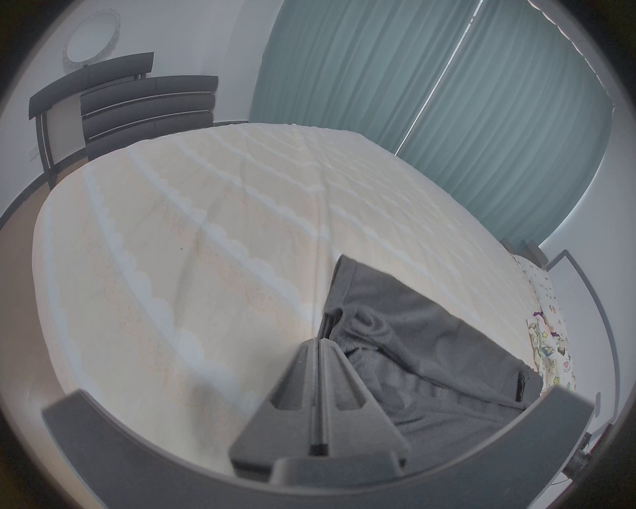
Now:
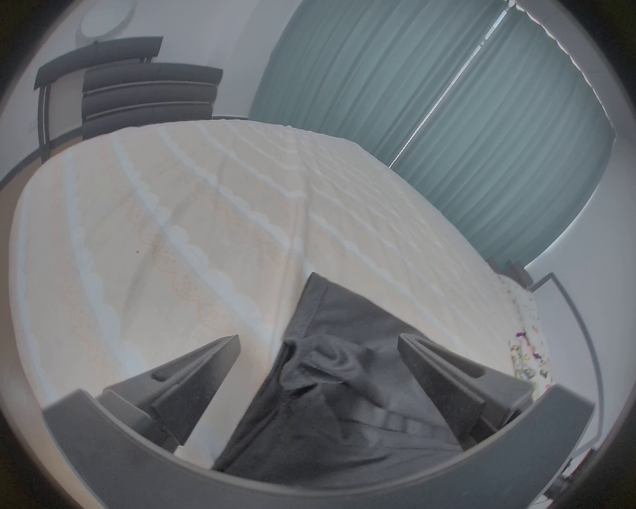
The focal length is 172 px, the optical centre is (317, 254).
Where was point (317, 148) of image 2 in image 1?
[324, 142]
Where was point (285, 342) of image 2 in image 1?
[326, 313]
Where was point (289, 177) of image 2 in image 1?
[305, 172]
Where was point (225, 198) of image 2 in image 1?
[252, 197]
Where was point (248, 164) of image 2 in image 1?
[265, 164]
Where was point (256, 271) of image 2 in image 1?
[292, 257]
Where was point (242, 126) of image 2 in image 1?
[251, 128]
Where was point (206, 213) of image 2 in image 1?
[238, 211]
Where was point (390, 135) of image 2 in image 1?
[393, 121]
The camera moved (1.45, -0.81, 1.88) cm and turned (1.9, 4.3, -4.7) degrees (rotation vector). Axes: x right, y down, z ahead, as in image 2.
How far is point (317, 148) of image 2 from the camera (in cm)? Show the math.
Match in image 1: (324, 142)
Lens distortion: too large to triangulate
Estimated depth ≈ 47.7 cm
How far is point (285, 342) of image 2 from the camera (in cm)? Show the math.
Match in image 1: (326, 313)
Lens distortion: too large to triangulate
Estimated depth ≈ 10.5 cm
